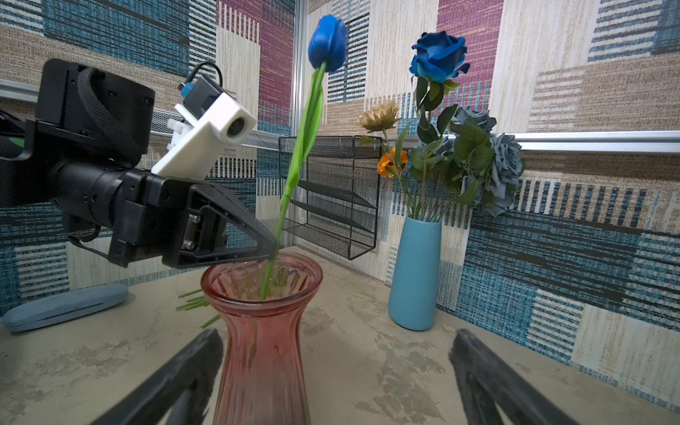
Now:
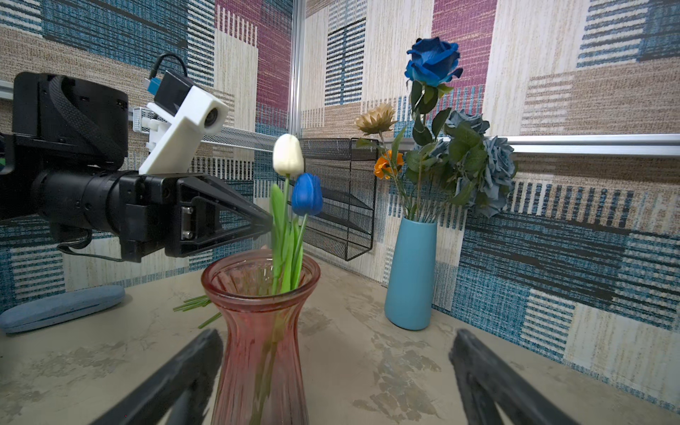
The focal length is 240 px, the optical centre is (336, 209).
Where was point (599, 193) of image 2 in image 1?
[610, 192]
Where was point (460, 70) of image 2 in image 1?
[467, 65]
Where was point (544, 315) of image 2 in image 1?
[551, 316]
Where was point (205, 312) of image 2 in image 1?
[207, 312]
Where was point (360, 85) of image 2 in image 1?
[363, 82]
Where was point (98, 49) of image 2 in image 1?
[99, 46]
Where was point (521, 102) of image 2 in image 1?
[529, 98]
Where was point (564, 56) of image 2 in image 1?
[574, 50]
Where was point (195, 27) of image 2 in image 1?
[197, 24]
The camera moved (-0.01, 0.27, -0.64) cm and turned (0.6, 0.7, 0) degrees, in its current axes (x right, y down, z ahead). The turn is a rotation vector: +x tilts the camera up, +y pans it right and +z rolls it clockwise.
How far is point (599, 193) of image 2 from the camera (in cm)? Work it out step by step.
Match in image 1: (610, 192)
Lens distortion: small
Corrected for the turn = (610, 192) rotated by (-0.6, -0.7, 0) degrees = (603, 195)
Disparity in x = 603 - 599 = 4 px, too small to triangulate
Depth ≈ 43.0 cm
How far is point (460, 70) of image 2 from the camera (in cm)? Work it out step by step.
Match in image 1: (467, 65)
Lens distortion: small, but non-square pixels can throw off triangulation
Depth ≈ 30.1 cm
